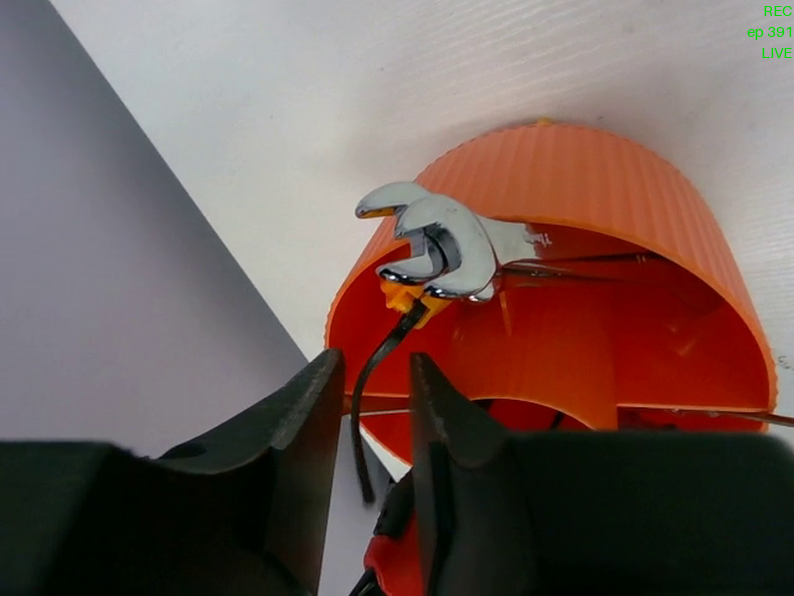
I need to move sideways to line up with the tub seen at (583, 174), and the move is 6.2 cm to the right.
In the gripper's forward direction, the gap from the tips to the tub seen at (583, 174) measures 3.9 cm.
